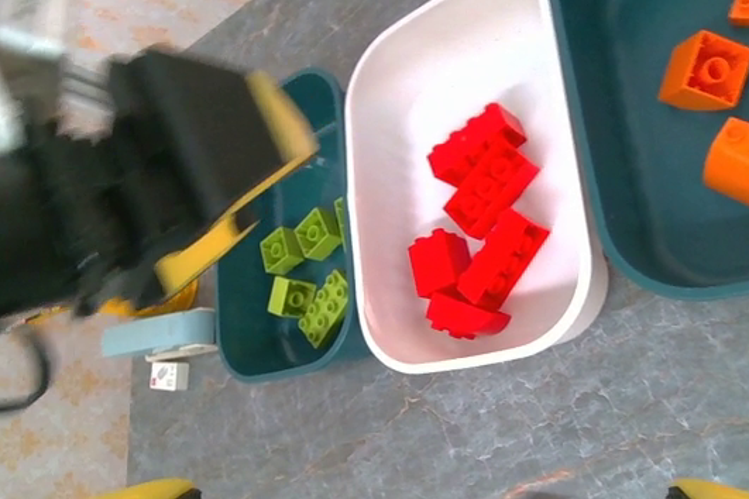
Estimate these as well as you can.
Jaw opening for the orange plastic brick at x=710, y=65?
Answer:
~0.041 m
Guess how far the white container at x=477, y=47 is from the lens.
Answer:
~0.403 m
